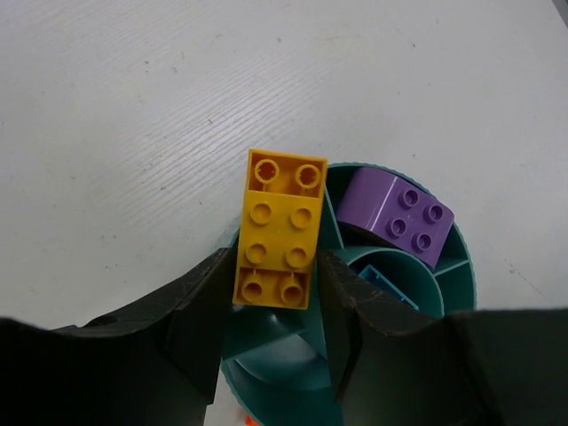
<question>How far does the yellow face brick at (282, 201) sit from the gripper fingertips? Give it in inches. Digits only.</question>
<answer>1</answer>
